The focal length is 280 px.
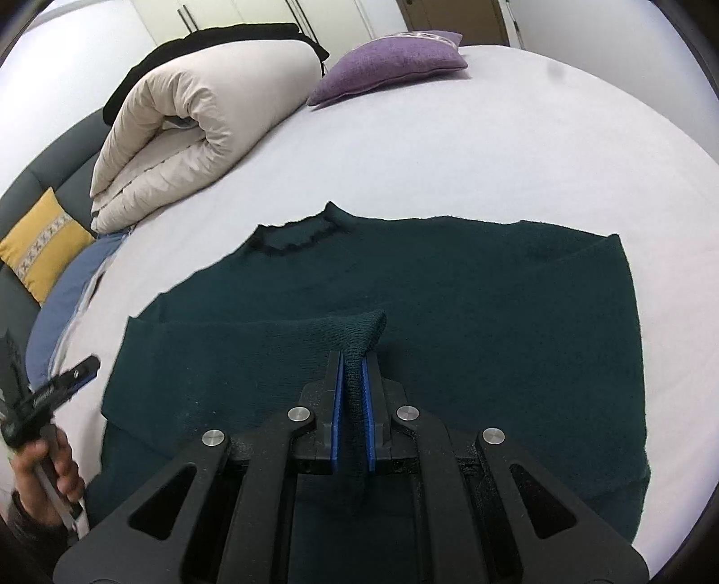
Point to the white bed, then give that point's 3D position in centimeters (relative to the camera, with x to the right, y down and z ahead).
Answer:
[539, 148], at (22.3, -16.6, 24.5)

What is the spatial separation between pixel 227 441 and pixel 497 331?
156mm

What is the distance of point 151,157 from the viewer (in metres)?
0.577

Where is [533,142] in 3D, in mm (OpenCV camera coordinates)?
(225, -182, 257)

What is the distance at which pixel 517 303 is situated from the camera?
0.523 feet

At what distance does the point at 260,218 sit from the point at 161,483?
1.164 feet

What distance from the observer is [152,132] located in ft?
1.795

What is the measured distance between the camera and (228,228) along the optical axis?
383mm

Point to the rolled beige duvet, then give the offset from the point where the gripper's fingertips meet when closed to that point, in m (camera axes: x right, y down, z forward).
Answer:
[189, 130], offset (-0.423, -0.443, 0.414)

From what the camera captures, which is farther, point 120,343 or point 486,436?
point 120,343

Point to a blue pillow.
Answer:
[63,310]

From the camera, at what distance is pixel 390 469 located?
69 mm

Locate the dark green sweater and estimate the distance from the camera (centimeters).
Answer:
(450, 288), 18.6 centimeters

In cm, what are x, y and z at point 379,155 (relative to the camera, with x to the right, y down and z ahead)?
(3.7, -18.3, 35.3)

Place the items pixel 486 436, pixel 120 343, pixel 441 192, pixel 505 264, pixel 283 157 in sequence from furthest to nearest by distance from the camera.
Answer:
pixel 283 157 → pixel 120 343 → pixel 441 192 → pixel 505 264 → pixel 486 436

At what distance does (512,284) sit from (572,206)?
0.381 ft

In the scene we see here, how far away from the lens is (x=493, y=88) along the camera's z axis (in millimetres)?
398

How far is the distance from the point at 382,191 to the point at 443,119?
206mm

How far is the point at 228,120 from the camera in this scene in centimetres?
45.3

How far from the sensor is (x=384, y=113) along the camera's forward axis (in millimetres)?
460

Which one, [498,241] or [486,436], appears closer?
[486,436]
